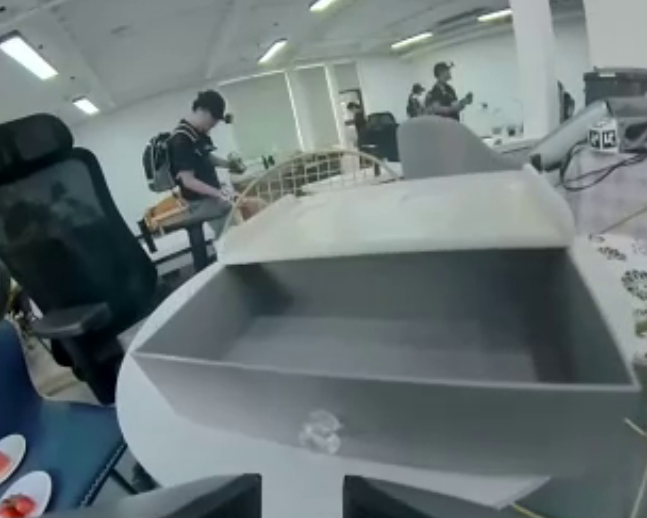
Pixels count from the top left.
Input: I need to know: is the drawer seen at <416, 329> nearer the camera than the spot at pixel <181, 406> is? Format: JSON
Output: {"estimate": false}
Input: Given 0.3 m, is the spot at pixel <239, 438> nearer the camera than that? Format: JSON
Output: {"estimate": true}
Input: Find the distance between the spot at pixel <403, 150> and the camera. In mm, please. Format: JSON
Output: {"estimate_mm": 1099}
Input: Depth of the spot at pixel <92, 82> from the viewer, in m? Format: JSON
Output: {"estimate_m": 3.892}
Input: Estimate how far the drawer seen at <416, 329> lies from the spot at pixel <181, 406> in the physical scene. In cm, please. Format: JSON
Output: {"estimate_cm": 16.4}
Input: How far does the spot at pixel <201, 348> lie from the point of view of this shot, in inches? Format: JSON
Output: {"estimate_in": 9.0}
